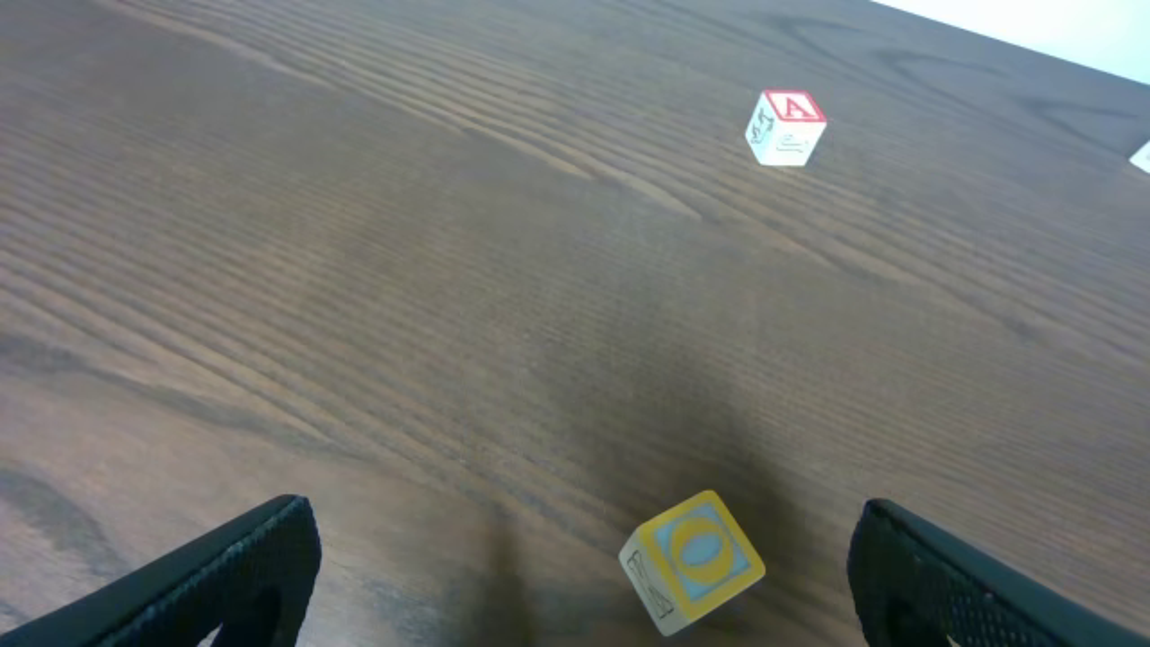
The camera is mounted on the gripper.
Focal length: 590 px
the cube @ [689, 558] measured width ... 1.5 in
